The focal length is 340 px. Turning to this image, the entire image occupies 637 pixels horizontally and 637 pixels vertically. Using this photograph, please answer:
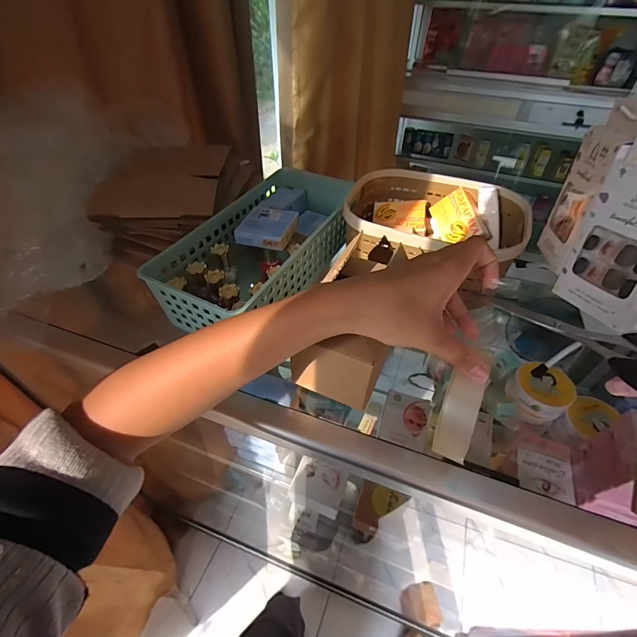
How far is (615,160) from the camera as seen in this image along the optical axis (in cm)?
27.6

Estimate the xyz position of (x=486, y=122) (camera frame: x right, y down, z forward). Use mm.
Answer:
(701, -816, 1436)

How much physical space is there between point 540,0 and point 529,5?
37 millimetres

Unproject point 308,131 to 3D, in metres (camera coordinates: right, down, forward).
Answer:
(-0.028, -0.535, 0.985)

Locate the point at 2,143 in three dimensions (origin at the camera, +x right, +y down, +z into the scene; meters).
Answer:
(-0.450, -0.250, 0.491)

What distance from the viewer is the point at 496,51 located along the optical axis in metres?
1.39

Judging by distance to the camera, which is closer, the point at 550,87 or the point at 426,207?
the point at 426,207

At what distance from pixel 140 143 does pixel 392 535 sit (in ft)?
4.21

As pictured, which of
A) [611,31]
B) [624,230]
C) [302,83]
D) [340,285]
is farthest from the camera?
[611,31]

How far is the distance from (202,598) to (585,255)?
4.393 feet

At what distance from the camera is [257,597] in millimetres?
1056

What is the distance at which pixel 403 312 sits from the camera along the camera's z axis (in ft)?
0.75

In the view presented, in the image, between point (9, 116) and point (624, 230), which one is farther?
point (9, 116)

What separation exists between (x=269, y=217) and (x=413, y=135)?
4.668 ft

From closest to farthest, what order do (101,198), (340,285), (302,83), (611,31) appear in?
1. (340,285)
2. (101,198)
3. (302,83)
4. (611,31)

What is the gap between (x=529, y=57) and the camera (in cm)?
137.7

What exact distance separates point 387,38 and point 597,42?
2.972 ft

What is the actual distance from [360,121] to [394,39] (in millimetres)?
271

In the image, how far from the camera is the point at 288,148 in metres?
1.01

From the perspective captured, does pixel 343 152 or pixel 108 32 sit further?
pixel 343 152

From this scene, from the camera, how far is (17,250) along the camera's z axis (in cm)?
42.5

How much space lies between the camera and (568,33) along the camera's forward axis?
1.31 meters

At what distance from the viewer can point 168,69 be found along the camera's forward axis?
580mm
